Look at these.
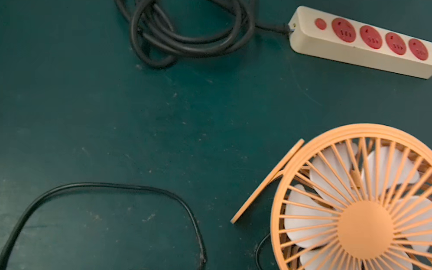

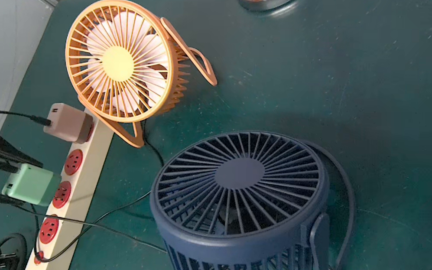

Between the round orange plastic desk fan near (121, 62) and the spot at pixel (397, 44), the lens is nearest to the spot at pixel (397, 44).
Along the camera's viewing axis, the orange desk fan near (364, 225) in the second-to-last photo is 171 mm out.
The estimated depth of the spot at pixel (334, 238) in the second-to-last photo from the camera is 175 mm.
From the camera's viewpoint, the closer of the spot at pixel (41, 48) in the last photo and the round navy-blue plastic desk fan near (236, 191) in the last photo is the round navy-blue plastic desk fan near (236, 191) in the last photo.
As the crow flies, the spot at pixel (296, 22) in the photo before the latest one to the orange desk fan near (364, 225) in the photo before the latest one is 278 mm.
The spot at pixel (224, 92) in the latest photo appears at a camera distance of 403 mm.
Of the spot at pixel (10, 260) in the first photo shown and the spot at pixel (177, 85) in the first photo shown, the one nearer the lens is the spot at pixel (10, 260) in the first photo shown.
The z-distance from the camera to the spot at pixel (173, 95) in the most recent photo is 407 mm.
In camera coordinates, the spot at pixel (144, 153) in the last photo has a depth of 447 mm.
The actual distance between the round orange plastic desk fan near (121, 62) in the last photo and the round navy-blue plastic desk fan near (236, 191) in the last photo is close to 252 mm.
